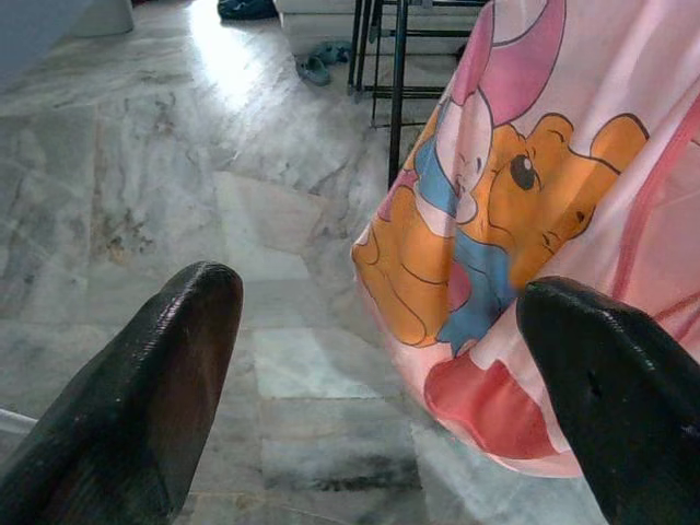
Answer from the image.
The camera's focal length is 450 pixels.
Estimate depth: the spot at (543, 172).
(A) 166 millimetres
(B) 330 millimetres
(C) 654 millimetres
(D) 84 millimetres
B

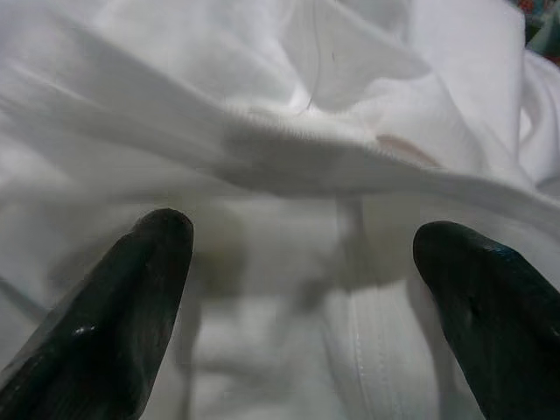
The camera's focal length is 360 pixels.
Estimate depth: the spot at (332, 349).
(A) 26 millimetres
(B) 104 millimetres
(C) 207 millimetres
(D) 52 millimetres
B

